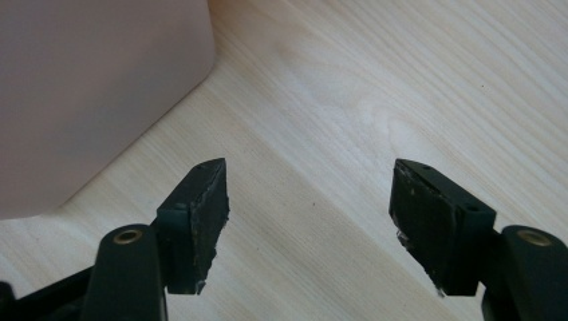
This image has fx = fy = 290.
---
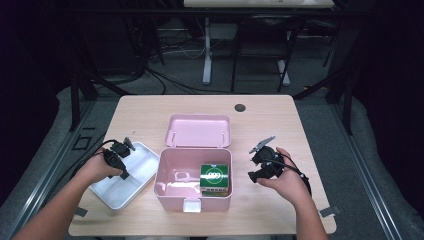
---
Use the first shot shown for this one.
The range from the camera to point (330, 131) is 189 mm.
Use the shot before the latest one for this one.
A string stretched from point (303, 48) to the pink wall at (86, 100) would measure 133 mm.
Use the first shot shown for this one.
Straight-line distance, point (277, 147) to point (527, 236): 135 mm.
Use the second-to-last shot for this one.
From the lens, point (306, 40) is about 197 mm away.
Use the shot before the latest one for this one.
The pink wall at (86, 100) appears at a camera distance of 113 mm.
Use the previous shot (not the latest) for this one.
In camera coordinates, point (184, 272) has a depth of 71 mm.
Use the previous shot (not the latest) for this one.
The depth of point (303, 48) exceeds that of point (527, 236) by 132 mm.
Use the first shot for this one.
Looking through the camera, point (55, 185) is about 141 mm away.
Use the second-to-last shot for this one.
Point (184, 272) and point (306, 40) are 171 mm apart.
